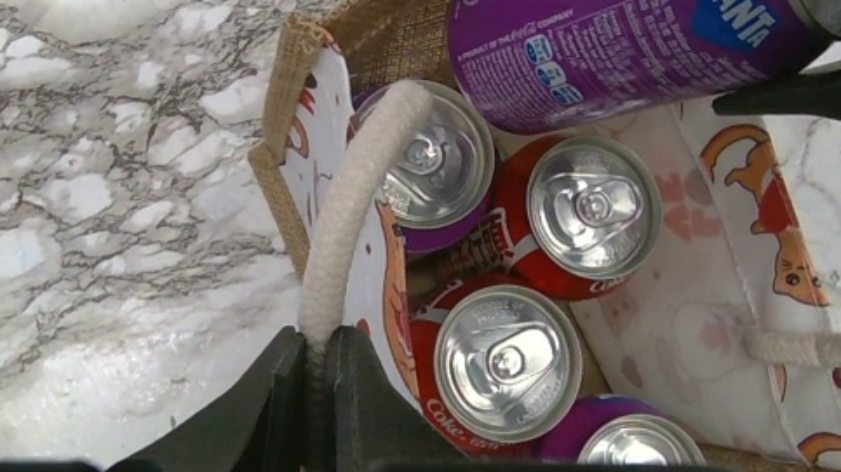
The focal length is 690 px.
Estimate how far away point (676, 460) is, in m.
0.240
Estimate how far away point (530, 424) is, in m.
0.231
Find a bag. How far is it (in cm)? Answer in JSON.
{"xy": [387, 35], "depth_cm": 23.1}
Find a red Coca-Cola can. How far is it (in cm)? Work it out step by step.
Location: (495, 349)
Edge pixels: (432, 302), (553, 424)
Apparent size = sqrt((553 - 432)^2 + (424 - 302)^2) = 172 px
Real size: about 5.9 cm
Distance = focal length * real size / apparent size = 690 * 5.9 / 172 = 23.7 cm
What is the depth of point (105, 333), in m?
0.324
